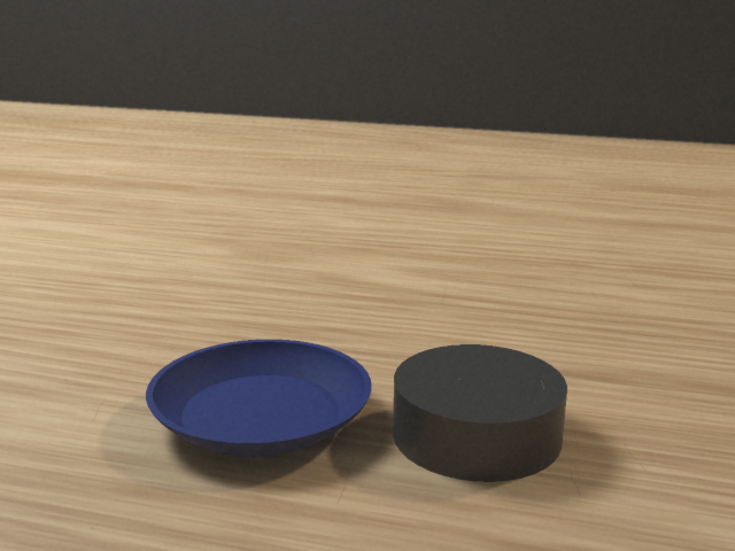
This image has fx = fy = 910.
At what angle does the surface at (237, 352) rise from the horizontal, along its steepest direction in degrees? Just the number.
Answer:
53
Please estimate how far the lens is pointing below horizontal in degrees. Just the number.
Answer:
20
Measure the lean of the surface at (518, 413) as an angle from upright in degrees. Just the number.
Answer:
90
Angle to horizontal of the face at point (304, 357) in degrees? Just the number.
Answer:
49
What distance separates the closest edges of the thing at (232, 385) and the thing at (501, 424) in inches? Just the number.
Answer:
0.3
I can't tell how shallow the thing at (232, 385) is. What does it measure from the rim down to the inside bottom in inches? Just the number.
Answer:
0.4
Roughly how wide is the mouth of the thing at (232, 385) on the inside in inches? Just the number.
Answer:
3.0
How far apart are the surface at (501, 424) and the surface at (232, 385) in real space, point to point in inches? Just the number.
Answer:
4.5
